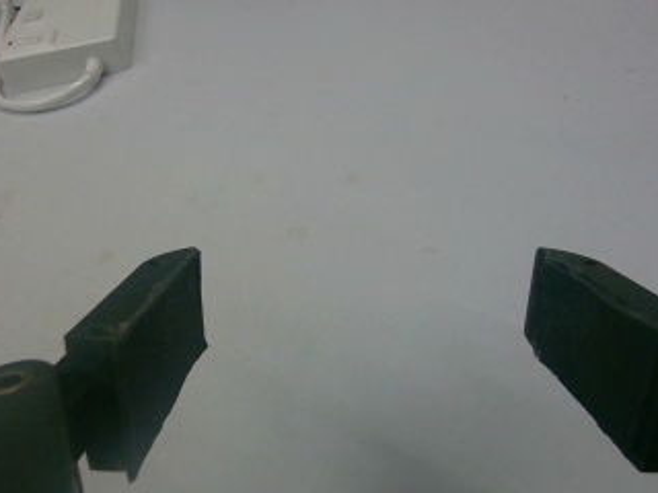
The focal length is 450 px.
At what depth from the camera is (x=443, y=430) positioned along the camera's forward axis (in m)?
0.137

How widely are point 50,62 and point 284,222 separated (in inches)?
9.60

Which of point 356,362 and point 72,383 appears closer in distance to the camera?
point 72,383

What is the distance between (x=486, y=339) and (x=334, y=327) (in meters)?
0.054

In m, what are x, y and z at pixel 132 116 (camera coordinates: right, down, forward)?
(-0.129, -0.086, 0.291)

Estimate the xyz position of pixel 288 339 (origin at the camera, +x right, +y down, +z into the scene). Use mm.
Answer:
(-15, 34, 164)

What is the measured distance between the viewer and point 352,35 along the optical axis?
1.130 ft

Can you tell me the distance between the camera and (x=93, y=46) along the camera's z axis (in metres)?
0.321

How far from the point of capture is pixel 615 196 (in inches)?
7.84

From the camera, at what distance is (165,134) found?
0.271 m

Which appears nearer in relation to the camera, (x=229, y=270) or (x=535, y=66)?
(x=229, y=270)

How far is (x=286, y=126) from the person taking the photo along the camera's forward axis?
264 mm

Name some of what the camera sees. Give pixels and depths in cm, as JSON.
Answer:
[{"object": "strip", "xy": [62, 40], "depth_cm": 32.8}]

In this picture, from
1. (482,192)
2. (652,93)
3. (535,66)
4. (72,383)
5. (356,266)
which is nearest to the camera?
(72,383)

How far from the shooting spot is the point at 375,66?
0.304 meters

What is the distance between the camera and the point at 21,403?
0.056 metres

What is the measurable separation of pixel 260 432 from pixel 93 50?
309mm

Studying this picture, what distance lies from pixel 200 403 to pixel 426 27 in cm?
31.6
